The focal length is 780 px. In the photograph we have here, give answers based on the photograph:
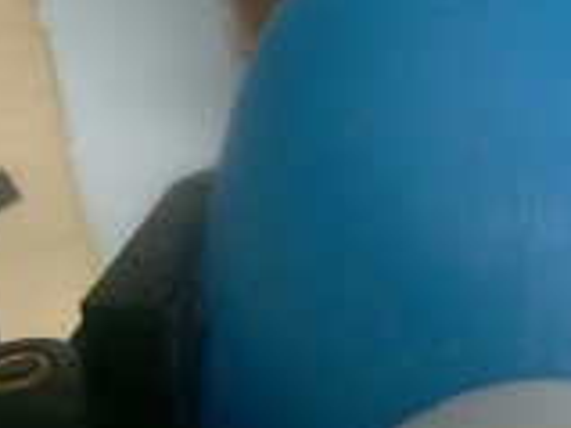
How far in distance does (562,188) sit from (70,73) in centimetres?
42.9

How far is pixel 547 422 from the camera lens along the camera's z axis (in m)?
0.060

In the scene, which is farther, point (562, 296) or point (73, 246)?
point (73, 246)

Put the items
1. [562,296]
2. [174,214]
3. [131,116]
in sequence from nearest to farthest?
[562,296] < [174,214] < [131,116]

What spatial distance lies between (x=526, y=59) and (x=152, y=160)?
0.408 m

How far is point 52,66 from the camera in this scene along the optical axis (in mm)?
469

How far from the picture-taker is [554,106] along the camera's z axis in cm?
7.1

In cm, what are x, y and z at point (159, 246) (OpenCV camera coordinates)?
(-1.3, 0.3, 8.9)

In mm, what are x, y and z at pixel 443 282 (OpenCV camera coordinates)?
(14, 6, 68)

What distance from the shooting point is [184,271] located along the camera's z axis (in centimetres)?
8.5

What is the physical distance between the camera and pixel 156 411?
3.15 inches

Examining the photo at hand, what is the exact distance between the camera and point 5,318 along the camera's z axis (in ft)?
1.692

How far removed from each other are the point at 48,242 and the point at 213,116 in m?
0.131

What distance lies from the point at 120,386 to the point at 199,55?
38.6cm

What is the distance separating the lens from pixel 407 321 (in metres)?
0.068

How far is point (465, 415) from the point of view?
6.3cm

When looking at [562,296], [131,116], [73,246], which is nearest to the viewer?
[562,296]

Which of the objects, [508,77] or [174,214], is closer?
[508,77]

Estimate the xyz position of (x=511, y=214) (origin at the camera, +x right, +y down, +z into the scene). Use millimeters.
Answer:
(20, 0, 68)

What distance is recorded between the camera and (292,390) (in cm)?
7.2

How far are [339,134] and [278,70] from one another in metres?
0.013

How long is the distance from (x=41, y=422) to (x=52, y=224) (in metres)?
0.442

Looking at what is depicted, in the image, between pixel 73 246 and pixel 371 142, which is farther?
pixel 73 246
